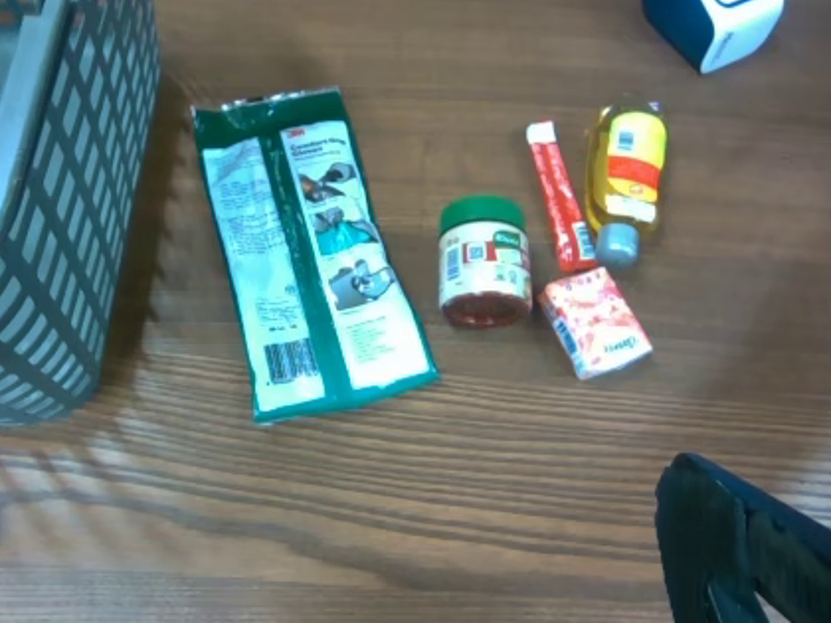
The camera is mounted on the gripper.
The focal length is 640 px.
Report fingertip-to-teal packet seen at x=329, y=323 range. Answer in a sentence.
The Euclidean distance from the gripper fingertips to the teal packet is 39.3 centimetres.
State whether the barcode seen at x=289, y=356 appears left or right of the gripper. Answer in a sentence.
From the hand's current position, the barcode seen at x=289, y=356 is to the left.
Tell me the distance from the viewpoint to the barcode seen at x=289, y=356. Answer in a sentence.
The distance between the lens and the barcode seen at x=289, y=356 is 47.4 centimetres.
